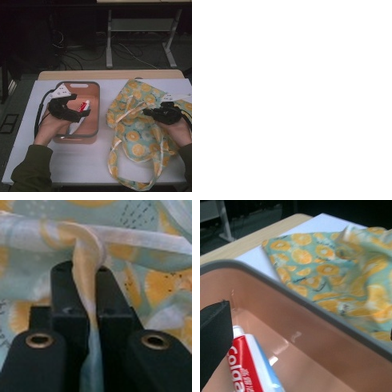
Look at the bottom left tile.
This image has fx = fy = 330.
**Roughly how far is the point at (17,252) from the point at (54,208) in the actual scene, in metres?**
That's roughly 0.028 m.

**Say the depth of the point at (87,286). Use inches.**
Somewhere near 3.6 in.

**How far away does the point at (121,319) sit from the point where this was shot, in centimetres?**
Close to 8.0 cm.

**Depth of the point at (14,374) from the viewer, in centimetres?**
I'd estimate 6.1 cm.

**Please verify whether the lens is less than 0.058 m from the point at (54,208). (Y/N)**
N

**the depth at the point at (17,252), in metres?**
Roughly 0.109 m from the viewpoint.

